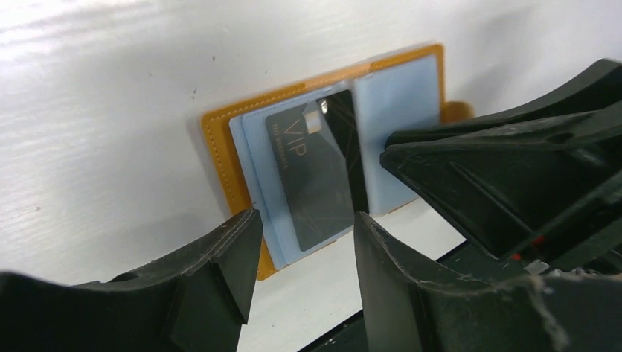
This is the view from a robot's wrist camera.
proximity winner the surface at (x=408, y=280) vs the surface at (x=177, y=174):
The surface at (x=408, y=280)
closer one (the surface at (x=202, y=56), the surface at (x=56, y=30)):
The surface at (x=56, y=30)
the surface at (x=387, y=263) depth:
8 centimetres
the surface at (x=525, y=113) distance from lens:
17 centimetres
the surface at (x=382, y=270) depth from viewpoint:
8 centimetres
